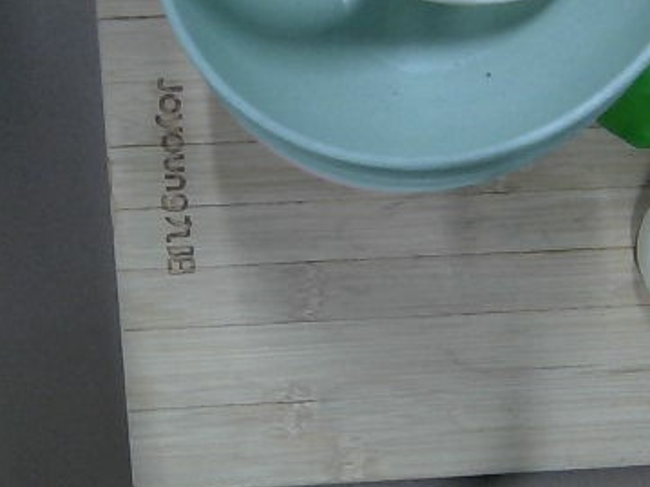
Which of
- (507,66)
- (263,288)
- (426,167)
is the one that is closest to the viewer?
(426,167)

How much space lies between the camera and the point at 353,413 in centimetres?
31.8

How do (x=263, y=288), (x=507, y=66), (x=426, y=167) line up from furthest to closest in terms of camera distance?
1. (x=263, y=288)
2. (x=507, y=66)
3. (x=426, y=167)

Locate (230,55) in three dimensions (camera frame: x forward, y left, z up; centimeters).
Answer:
(22.5, 2.5, 5.0)

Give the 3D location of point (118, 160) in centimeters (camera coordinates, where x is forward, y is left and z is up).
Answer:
(30.8, 7.5, 3.0)

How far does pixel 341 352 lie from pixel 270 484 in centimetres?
5.9

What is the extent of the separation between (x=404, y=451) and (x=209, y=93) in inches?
6.06

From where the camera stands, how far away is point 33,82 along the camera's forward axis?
313 mm

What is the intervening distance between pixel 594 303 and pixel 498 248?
43 mm

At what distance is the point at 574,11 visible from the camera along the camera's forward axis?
0.239m

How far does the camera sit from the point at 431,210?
1.034 feet

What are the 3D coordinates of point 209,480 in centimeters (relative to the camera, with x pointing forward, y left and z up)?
(31.8, 4.5, -9.2)

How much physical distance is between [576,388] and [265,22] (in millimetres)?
182

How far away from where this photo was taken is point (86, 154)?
1.034 feet

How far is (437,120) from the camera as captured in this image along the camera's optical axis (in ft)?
0.795

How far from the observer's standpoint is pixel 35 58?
312 millimetres

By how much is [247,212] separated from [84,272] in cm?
6.7

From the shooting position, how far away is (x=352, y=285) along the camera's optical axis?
12.39 inches

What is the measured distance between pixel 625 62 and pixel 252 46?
9.9 centimetres

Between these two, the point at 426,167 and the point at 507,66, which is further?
the point at 507,66

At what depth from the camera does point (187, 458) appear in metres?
0.317

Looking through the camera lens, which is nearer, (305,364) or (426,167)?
(426,167)

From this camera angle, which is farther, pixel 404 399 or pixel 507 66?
pixel 404 399
